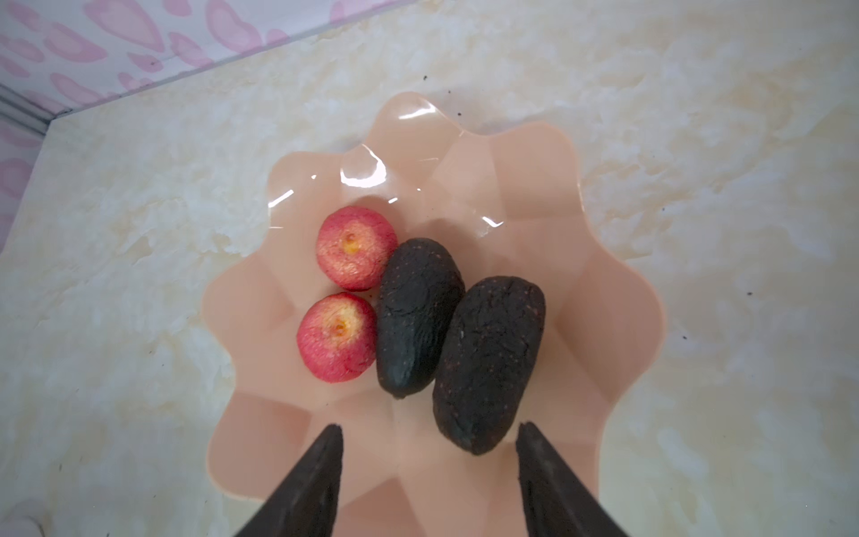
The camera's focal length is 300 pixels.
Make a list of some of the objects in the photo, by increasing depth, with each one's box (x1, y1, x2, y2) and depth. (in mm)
- dark green avocado: [433, 277, 546, 455], 147 mm
- dark green avocado: [376, 238, 465, 399], 173 mm
- red apple: [297, 292, 376, 383], 177 mm
- red apple: [316, 206, 398, 291], 186 mm
- pink scalloped bowl: [202, 93, 665, 537], 190 mm

